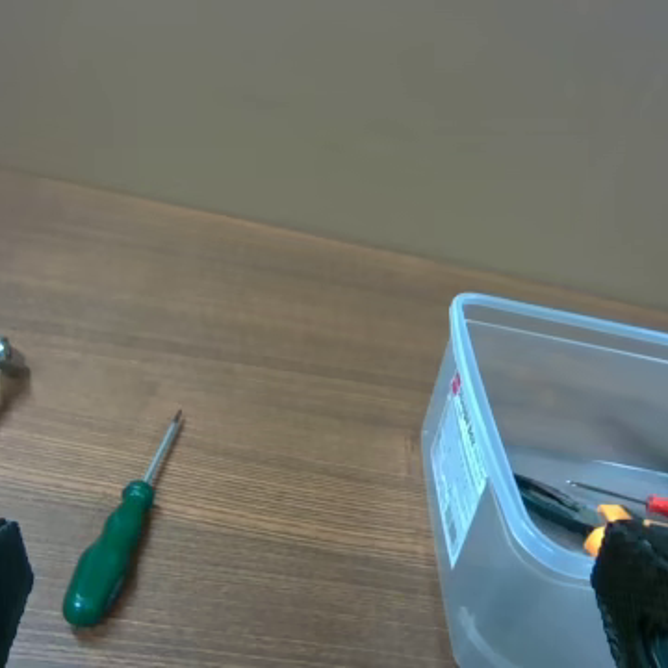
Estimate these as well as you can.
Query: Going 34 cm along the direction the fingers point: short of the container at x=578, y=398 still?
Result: No.
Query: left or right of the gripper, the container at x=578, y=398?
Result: Right.
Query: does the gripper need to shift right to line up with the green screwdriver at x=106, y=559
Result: No.
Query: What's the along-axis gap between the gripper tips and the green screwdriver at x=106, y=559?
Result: Approx. 11.5 cm.
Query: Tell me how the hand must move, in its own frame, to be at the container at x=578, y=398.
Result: Right 16.0 cm, down 12.4 cm and forward 24.5 cm.
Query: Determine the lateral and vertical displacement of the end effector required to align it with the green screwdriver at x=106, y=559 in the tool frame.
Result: Left 8.8 cm and down 12.4 cm.
